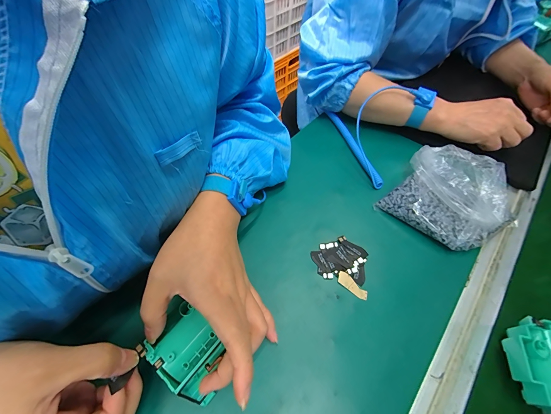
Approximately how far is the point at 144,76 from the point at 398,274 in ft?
1.025

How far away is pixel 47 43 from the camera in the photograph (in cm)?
12.0

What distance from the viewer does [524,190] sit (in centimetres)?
36.9

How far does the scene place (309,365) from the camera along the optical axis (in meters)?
0.247

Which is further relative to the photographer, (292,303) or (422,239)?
(422,239)

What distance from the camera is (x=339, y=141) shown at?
1.381ft

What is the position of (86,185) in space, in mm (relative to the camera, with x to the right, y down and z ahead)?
(-128, -14, 172)

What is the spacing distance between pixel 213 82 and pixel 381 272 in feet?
0.867

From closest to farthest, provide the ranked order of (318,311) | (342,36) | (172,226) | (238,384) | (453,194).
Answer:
(238,384), (172,226), (318,311), (453,194), (342,36)

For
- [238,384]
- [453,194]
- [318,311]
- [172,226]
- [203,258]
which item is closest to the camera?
[238,384]

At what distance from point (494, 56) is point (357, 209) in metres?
0.487

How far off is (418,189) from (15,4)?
380mm

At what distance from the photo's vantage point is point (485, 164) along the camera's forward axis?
342 millimetres

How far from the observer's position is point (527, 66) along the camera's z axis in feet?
1.471

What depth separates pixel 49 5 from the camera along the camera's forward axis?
0.377 ft

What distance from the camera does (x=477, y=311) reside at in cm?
27.3

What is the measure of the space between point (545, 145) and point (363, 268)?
0.410m

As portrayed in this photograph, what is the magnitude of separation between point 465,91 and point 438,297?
460mm

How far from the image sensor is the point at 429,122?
1.282ft

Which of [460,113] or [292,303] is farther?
[460,113]

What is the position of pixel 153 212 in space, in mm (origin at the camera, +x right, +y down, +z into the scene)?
(-102, 5, 215)

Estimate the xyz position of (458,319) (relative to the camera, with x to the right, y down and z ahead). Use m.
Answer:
(0.195, 0.119, 0.272)

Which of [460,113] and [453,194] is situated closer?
[453,194]
